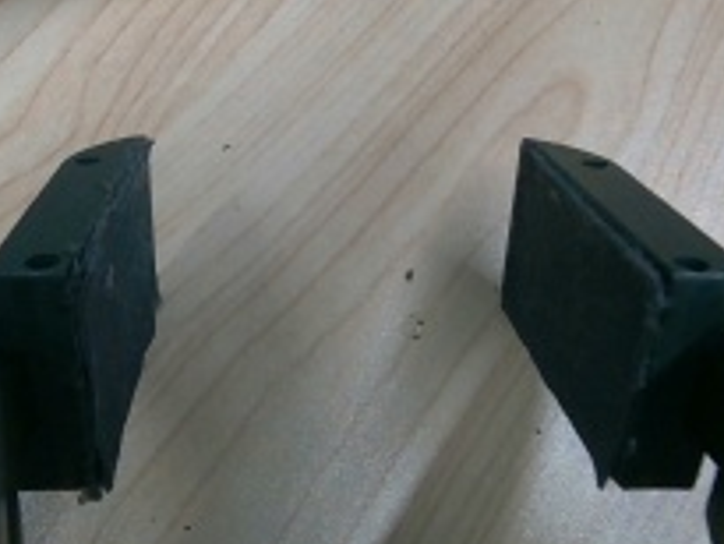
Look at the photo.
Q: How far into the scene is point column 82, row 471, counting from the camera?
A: About 7.3 cm.
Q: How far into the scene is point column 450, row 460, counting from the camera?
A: About 10.1 cm.
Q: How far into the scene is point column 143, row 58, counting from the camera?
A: About 12.1 cm.
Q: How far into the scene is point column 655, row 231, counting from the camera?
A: About 7.7 cm.
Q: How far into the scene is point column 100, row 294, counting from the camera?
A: About 7.3 cm.
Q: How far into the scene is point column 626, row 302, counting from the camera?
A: About 7.5 cm.
